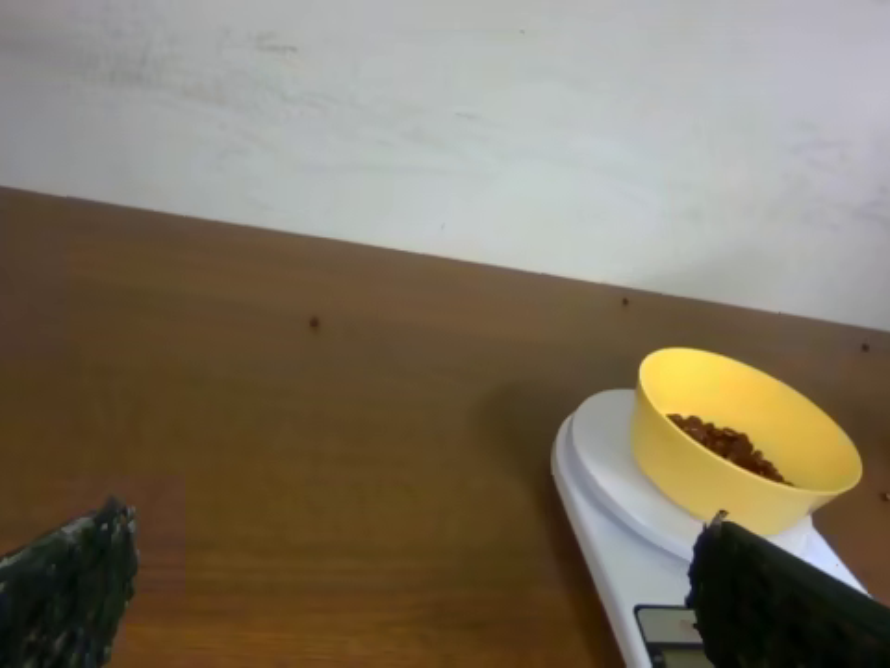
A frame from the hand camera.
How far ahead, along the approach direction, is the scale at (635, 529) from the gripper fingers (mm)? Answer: Roughly 166 mm
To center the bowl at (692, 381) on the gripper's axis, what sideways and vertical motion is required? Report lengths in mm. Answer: Right 172 mm; down 122 mm
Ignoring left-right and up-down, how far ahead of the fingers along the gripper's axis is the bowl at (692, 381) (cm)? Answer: Roughly 26.0 cm
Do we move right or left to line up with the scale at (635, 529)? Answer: Right
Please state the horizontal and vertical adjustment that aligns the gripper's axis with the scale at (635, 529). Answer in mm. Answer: Right 111 mm; down 156 mm
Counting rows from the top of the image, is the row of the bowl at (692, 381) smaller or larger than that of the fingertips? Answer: Smaller
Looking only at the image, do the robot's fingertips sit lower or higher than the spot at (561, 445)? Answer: Lower
